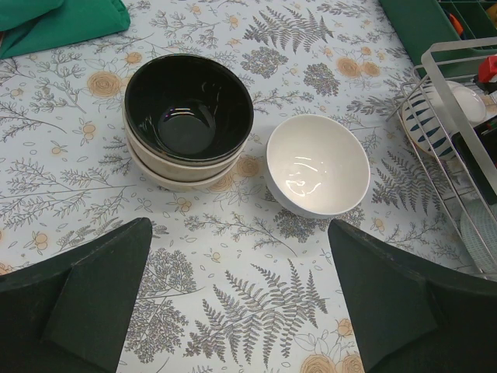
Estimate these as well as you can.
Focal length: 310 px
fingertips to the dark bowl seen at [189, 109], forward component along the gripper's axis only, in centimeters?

17.8 centimeters in the pointing direction.

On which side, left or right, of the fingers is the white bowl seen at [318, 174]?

right

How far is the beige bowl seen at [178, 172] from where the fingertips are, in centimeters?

It's 13.0 centimeters.

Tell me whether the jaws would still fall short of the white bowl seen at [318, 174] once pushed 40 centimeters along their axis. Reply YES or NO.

NO

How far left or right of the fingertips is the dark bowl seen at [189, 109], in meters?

0.054 meters left.

